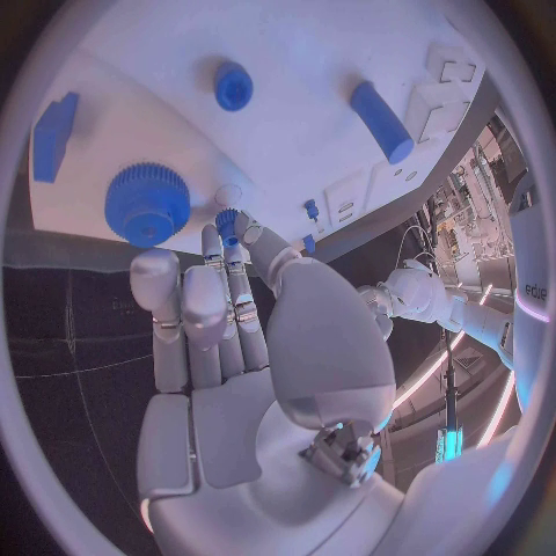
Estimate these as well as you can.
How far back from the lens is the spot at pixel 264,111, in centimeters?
The depth is 6 centimeters.
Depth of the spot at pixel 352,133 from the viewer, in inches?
That's 4 inches.
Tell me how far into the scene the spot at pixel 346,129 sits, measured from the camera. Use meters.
It's roughly 0.08 meters from the lens.
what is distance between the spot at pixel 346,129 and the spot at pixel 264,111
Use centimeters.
Around 6 centimeters, point to point.
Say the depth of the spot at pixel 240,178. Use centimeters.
11 centimeters, roughly.
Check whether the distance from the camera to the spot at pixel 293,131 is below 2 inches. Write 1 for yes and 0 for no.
0
